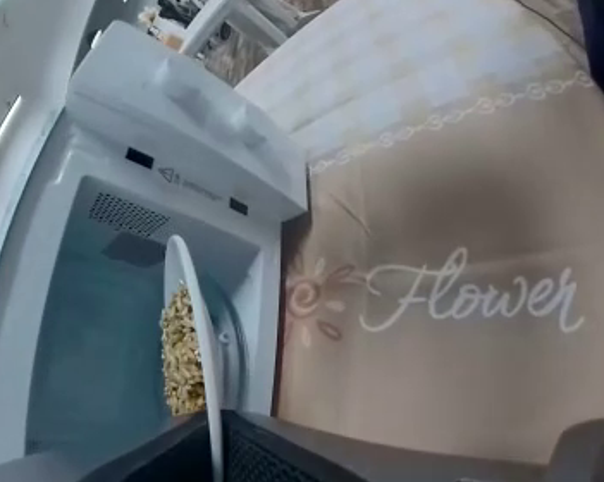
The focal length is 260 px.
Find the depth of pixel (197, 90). 7.0 in.
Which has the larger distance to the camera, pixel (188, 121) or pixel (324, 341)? Pixel (324, 341).
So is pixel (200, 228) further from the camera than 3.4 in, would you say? Yes.
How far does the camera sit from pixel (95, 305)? 11.5 in.
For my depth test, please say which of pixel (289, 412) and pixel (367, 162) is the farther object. Pixel (367, 162).
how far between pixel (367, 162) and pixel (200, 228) 7.2 in.
